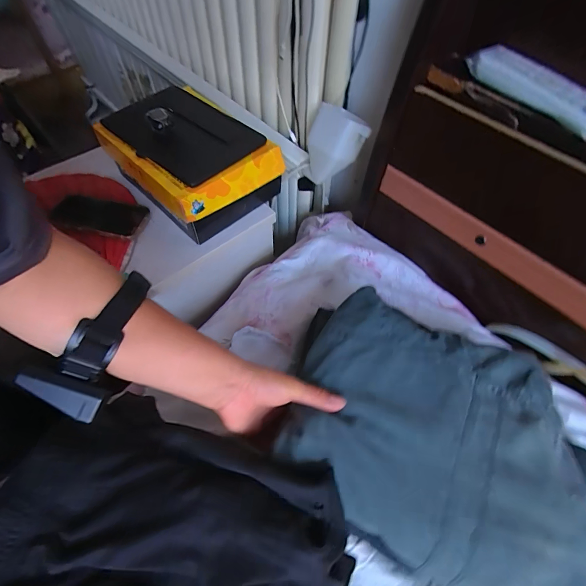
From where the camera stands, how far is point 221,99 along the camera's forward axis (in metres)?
0.774

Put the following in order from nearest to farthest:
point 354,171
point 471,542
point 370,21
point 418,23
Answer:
point 471,542 < point 418,23 < point 370,21 < point 354,171

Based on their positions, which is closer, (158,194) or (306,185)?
(158,194)

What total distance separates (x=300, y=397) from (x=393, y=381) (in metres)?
0.115

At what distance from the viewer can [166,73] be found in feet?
2.777

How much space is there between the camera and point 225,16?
65.9cm

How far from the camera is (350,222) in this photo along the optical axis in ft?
2.257

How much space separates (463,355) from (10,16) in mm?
1906

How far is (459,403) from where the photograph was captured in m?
0.383

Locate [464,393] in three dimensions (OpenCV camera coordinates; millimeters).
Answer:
(203, 118, 391)

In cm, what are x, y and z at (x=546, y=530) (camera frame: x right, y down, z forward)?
(23.9, 22.3, 31.1)

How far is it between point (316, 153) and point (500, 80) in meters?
0.312

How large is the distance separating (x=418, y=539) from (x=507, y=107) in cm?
50.5

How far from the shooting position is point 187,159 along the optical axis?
0.595 m

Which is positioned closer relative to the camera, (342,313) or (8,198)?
(8,198)

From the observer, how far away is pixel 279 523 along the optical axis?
0.303 meters

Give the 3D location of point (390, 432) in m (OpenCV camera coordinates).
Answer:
(0.103, 0.147, 0.348)

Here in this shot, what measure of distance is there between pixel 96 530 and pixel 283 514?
17.5 centimetres

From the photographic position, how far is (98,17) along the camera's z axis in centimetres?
98.8

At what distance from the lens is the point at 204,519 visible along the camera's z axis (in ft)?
1.011

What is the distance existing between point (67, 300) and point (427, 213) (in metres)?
0.523

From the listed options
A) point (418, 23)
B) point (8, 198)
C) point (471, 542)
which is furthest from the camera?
point (418, 23)
